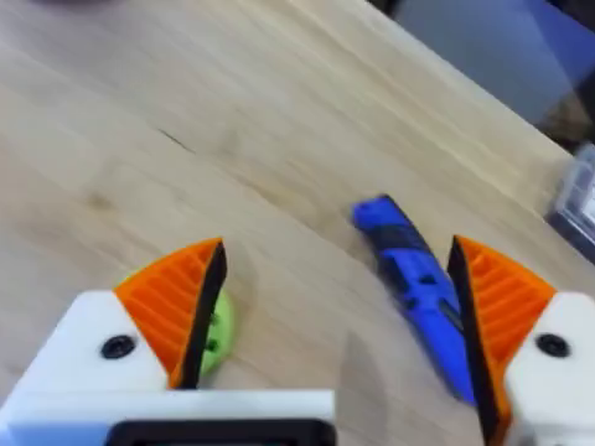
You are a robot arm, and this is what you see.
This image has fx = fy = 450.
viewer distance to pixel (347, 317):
40.0 cm
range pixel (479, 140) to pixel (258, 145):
27.6 cm
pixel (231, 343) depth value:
36.4 cm
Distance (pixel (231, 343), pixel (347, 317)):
10.4 cm
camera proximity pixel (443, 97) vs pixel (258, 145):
Pixel (258, 145)
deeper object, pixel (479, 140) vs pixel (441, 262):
Pixel (479, 140)
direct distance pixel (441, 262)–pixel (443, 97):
21.6 cm
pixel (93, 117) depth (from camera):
39.5 cm
